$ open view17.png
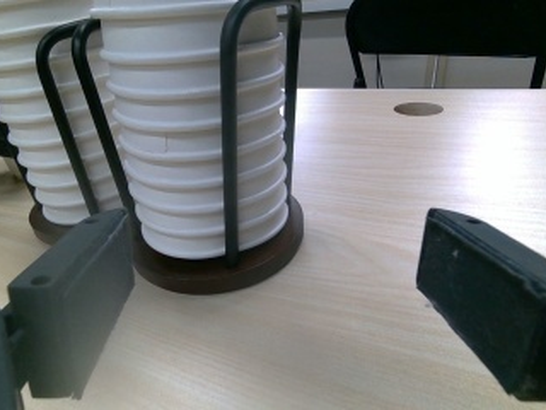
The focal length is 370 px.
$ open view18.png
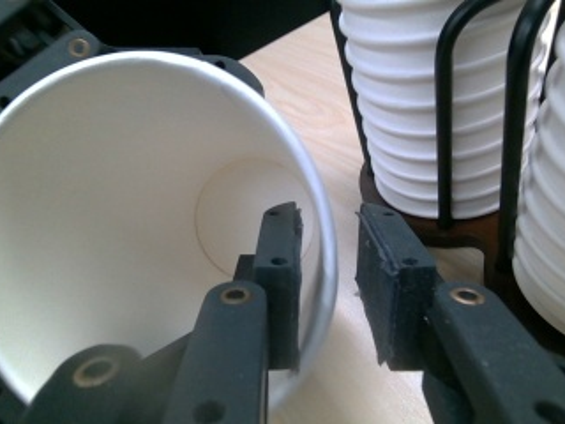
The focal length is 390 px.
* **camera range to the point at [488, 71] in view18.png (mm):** 147
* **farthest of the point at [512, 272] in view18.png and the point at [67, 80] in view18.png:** point at [512, 272] in view18.png
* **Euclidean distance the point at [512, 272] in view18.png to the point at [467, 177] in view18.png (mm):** 48
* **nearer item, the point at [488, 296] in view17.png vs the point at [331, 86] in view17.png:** point at [488, 296] in view17.png
